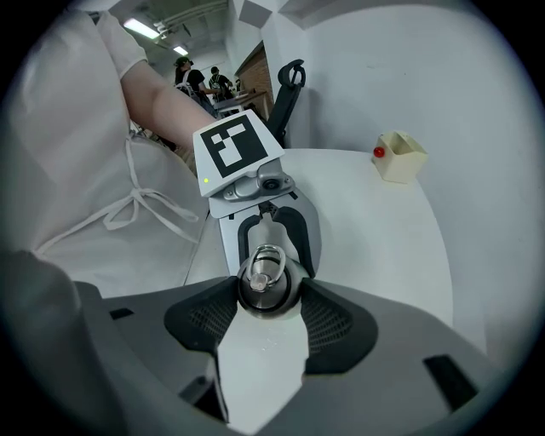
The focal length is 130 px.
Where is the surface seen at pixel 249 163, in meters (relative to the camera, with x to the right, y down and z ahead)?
(-0.024, -0.052, 0.121)

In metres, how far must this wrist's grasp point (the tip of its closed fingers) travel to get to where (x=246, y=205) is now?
0.078

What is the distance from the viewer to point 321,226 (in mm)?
260

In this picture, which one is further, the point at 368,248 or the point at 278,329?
the point at 368,248

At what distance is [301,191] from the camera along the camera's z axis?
31.9 cm

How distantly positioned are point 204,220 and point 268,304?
308 mm

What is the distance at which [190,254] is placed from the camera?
27.2cm

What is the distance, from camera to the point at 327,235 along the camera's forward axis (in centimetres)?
24.7

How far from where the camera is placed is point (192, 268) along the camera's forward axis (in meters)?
0.263

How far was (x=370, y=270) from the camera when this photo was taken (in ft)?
0.632

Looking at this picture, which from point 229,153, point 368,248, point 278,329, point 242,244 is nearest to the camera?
point 229,153

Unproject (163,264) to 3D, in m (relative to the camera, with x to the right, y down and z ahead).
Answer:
(-0.230, 0.103, 0.211)

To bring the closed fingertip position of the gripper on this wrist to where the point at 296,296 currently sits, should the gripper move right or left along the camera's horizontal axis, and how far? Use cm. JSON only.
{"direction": "right", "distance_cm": 2.5}

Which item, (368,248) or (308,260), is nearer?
(308,260)

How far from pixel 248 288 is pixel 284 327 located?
15.4cm

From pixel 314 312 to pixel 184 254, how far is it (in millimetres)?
301

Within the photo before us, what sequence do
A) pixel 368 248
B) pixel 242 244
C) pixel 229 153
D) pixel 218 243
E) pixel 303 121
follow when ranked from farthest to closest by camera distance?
1. pixel 303 121
2. pixel 218 243
3. pixel 368 248
4. pixel 242 244
5. pixel 229 153

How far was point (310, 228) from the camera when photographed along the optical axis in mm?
148

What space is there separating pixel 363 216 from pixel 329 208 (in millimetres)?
79

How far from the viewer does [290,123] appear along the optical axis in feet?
3.180

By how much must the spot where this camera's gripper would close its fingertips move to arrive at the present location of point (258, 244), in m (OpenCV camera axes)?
(-0.023, 0.008, 0.157)

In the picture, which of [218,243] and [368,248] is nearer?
[368,248]

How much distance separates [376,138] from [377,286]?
66.4 centimetres

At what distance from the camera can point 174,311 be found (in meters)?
0.037

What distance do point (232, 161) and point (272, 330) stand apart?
0.254 meters

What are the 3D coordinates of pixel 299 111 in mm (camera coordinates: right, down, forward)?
(223, -883, 901)

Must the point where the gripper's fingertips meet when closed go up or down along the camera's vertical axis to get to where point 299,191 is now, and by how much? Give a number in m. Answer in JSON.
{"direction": "up", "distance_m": 0.083}
